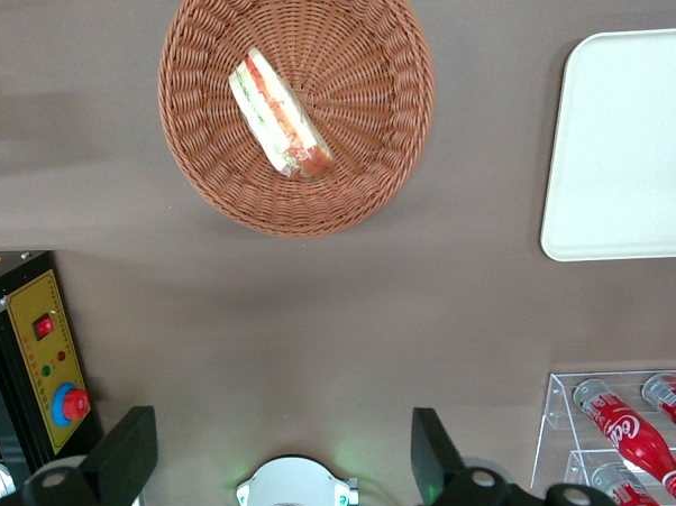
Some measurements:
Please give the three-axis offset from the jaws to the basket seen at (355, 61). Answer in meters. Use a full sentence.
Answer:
Seen from the gripper's frame, the fingertips reach the basket by moving 0.054 m to the right, 0.234 m up and 0.364 m forward.
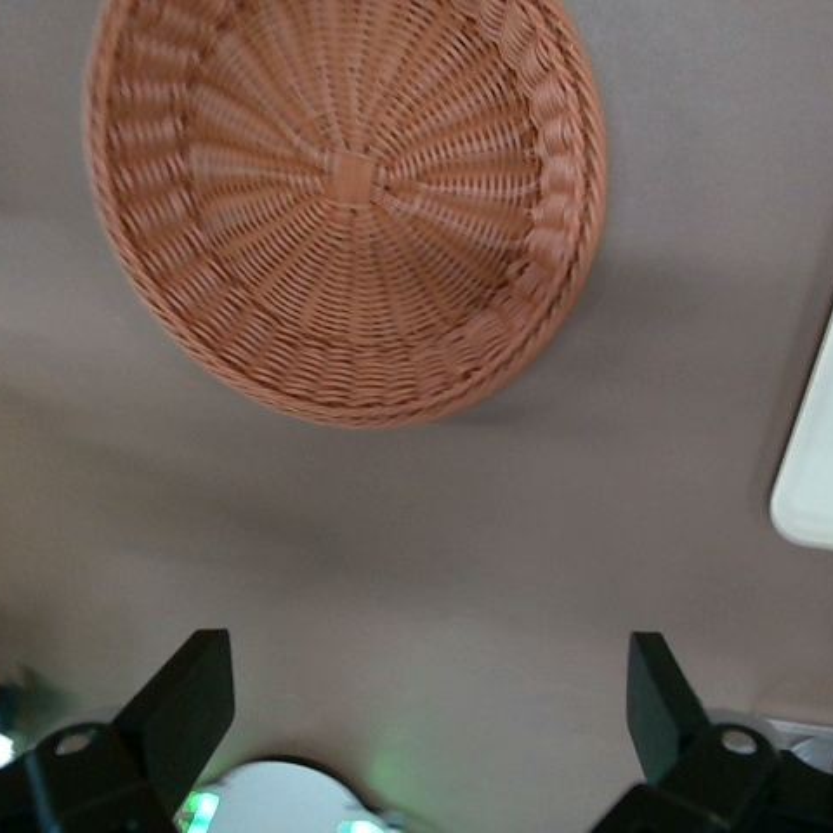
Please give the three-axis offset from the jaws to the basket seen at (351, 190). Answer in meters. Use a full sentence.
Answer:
Seen from the gripper's frame, the fingertips reach the basket by moving 0.069 m to the left, 0.154 m up and 0.283 m forward.
